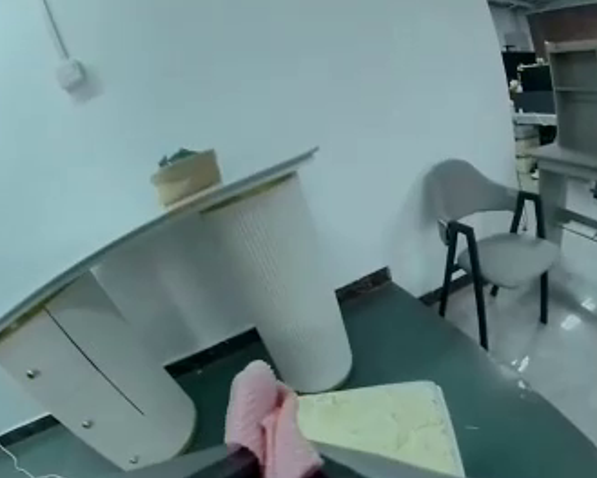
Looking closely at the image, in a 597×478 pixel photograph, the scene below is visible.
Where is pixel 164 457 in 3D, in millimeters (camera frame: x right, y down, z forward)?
(-462, 733, 676)

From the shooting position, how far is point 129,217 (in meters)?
0.955

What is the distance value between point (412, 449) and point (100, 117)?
1.259 meters

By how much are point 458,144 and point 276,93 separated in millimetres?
927

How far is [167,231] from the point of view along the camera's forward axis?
101.9 cm

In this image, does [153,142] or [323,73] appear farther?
[323,73]

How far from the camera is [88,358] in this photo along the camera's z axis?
22.23 inches

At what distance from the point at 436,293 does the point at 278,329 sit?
116.5 cm

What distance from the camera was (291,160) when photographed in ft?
1.827

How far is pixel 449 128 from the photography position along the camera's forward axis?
128.1 cm

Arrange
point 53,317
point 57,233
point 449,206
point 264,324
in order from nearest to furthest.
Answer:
point 53,317
point 264,324
point 57,233
point 449,206

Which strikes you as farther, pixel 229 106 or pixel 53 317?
pixel 229 106

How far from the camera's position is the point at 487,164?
1410 mm

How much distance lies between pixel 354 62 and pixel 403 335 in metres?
1.114

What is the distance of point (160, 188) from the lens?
683mm

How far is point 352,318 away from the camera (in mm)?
1199

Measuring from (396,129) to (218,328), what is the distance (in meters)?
1.202

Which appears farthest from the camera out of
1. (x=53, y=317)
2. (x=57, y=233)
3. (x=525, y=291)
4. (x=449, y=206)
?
(x=525, y=291)

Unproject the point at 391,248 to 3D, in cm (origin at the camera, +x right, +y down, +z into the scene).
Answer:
(46.0, 3.5, 134.7)

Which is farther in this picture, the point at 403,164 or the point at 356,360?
the point at 403,164

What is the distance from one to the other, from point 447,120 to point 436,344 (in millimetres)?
1045

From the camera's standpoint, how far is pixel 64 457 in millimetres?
767

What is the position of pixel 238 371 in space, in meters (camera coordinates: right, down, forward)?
(-0.264, 0.583, 1.092)
